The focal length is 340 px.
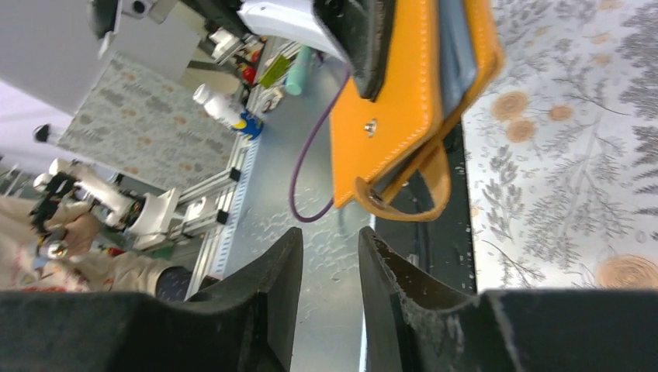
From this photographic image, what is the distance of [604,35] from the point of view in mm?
348

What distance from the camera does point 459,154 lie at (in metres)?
0.404

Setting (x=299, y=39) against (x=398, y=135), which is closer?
(x=398, y=135)

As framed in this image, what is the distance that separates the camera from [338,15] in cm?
18.0

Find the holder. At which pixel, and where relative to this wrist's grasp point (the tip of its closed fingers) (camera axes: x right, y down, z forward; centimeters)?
(396, 101), offset (2.4, -5.0, -2.8)

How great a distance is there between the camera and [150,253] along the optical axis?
36.48 inches

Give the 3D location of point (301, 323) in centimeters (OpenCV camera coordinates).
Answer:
(-4.1, 17.8, 44.6)

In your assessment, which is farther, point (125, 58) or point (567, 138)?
point (125, 58)

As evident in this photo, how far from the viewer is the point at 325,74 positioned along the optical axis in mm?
707

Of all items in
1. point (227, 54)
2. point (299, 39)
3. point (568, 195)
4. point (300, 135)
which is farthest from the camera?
point (227, 54)

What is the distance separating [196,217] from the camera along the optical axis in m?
0.783

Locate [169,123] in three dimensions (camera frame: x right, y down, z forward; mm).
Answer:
(-1001, -408, 2055)

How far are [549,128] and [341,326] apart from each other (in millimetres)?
318

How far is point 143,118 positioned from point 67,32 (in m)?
0.551

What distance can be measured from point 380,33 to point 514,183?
272 millimetres

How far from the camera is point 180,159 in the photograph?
6.774ft

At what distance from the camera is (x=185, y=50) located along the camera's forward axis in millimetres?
2335

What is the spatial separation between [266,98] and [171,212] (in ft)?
1.260
